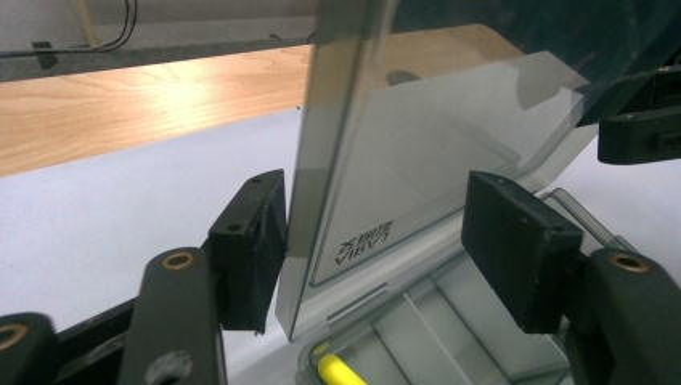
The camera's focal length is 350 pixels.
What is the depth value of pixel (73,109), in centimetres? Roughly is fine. around 24 cm
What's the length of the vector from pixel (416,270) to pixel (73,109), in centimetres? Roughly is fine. around 25 cm
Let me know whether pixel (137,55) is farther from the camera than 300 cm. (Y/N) N
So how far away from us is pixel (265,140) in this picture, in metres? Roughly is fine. around 0.24 m
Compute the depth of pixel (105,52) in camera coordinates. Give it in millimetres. around 1243 mm
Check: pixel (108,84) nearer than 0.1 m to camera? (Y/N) N
